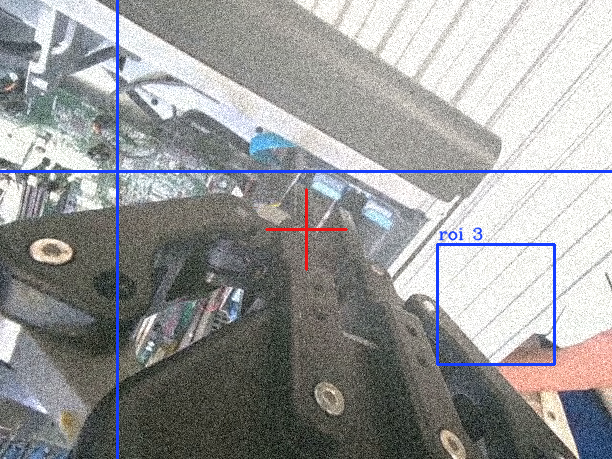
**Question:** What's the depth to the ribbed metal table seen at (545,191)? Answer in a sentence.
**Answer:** The ribbed metal table seen at (545,191) sits 363 mm from the camera.

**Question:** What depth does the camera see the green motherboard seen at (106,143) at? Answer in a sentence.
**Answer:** In this image, the depth of the green motherboard seen at (106,143) is roughly 326 mm.

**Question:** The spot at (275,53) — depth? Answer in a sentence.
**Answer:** The spot at (275,53) has a depth from the camera of 154 mm.

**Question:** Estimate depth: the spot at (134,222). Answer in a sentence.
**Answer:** In camera coordinates, the spot at (134,222) has a depth of 84 mm.

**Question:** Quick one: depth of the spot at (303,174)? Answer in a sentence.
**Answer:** The estimated depth of the spot at (303,174) from the camera is 196 mm.

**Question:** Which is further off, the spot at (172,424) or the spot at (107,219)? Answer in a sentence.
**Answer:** Between the spot at (172,424) and the spot at (107,219), the more distant from the lens is the spot at (107,219).

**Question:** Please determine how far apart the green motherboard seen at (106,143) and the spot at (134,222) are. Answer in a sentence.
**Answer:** The estimated distance from the spot at (134,222) to the green motherboard seen at (106,143) is 287 mm.

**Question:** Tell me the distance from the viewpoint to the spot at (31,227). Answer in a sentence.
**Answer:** The range from the camera to the spot at (31,227) is 68 mm.

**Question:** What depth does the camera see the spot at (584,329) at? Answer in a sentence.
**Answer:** From the lens, the spot at (584,329) is about 588 mm away.

